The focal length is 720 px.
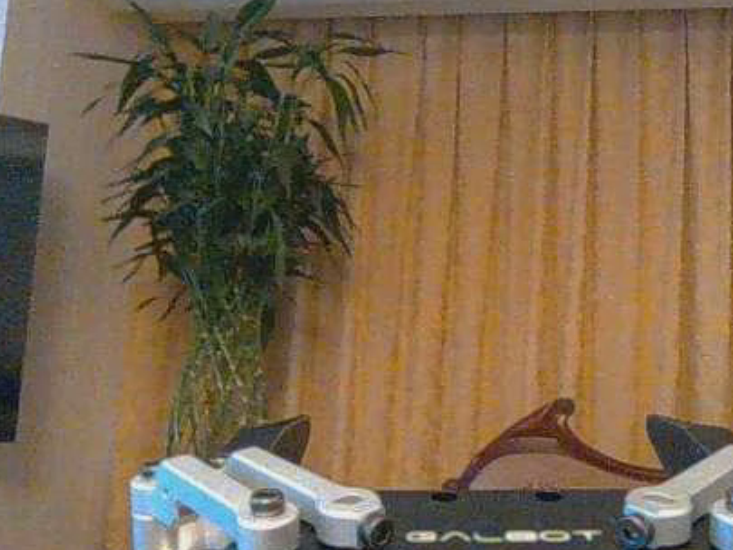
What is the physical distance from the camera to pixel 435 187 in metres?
2.786

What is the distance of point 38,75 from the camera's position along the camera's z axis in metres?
2.578

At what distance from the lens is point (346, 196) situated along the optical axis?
9.333 feet

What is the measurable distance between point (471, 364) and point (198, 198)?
46.79 inches

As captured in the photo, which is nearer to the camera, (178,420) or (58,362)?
(178,420)

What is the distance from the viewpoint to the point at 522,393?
8.519 ft

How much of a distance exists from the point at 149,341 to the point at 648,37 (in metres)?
2.323

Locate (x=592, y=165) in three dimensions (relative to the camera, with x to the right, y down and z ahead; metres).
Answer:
(0.855, -0.415, 2.619)

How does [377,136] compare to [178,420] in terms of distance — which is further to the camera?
[377,136]

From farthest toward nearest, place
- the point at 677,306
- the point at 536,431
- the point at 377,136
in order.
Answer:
the point at 377,136
the point at 677,306
the point at 536,431

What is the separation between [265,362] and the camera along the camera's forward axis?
286.0 cm

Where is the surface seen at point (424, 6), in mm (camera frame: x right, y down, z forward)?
(225, -1041, 2731)

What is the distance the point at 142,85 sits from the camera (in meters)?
2.643

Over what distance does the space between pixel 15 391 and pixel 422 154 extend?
5.276 ft

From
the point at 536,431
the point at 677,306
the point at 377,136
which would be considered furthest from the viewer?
the point at 377,136

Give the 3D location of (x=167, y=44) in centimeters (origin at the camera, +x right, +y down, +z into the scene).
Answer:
(-62.2, -72.9, 231.1)

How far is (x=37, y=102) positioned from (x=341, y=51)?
42.50 inches

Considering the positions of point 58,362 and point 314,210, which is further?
point 58,362

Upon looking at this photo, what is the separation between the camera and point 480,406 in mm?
2669

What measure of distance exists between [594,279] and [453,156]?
0.725 meters

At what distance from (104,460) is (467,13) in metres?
2.291

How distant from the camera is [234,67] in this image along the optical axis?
2320mm

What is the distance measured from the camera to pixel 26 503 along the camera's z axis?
260.6 centimetres
